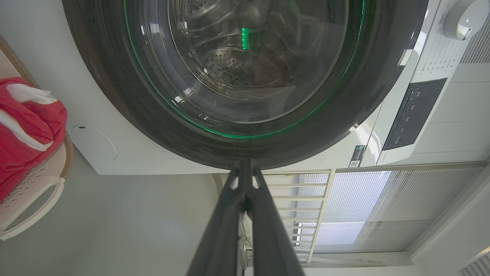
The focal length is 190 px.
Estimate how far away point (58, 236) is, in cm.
41.1
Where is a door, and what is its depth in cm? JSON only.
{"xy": [245, 145], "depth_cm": 36.9}
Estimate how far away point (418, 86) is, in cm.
31.2
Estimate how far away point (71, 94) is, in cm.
36.1
